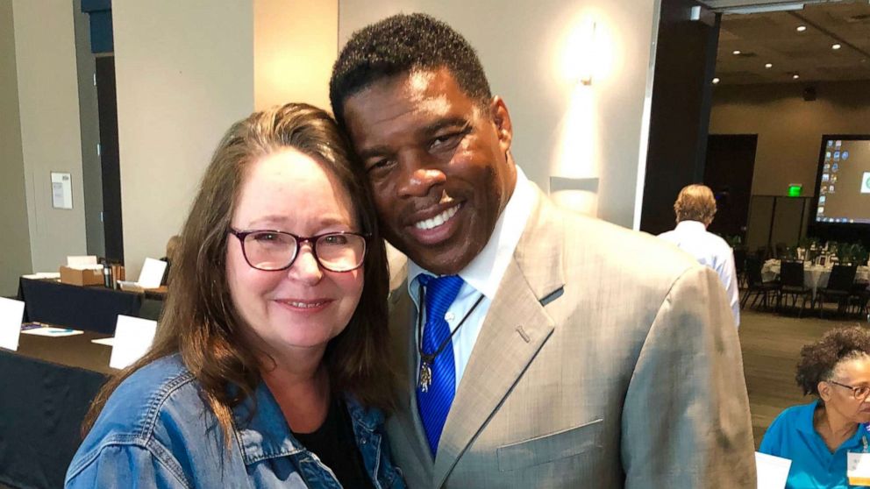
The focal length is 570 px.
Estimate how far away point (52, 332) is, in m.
3.510
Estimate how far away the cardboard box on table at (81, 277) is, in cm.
441.4
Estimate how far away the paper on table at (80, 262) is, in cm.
466.4
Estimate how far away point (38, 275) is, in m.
4.812
